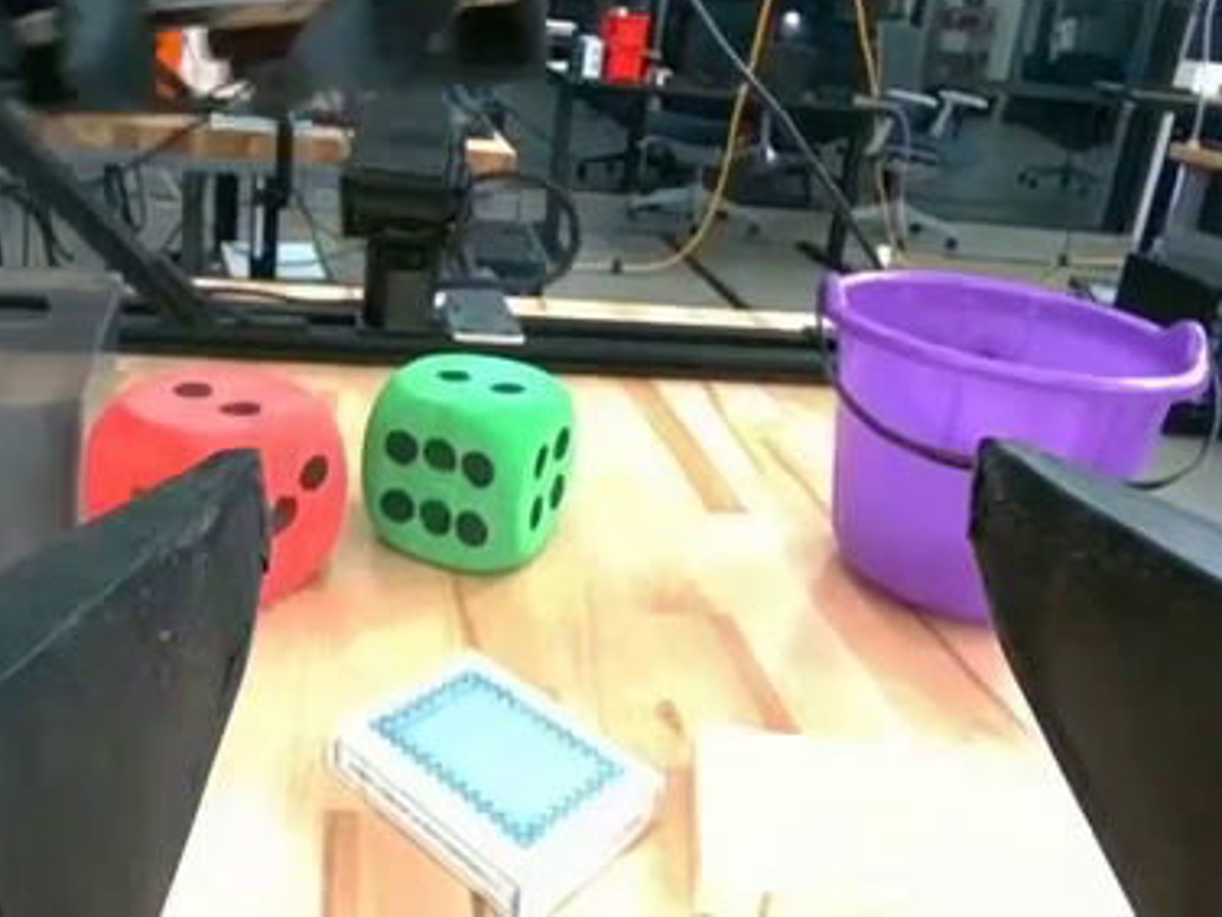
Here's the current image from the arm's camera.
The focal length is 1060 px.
Is the red dice near (x=190, y=414) sitting left or right of the blue-backed card deck near (x=469, y=759) in the photo?
Answer: Left.
which way does the blue-backed card deck near (x=469, y=759) move in the image to get to the green die near (x=469, y=430), up or down?
Answer: Up.
Which way, up or down in the image, would the red dice near (x=190, y=414) have to slide to end up at the blue-backed card deck near (x=469, y=759)?
Answer: Down.
is the green die near (x=469, y=430) left or right of the red dice near (x=190, y=414) in this picture?
Answer: Right.
Is a finger opening of 3 inches too small for the green die near (x=469, y=430)?
Answer: Yep.
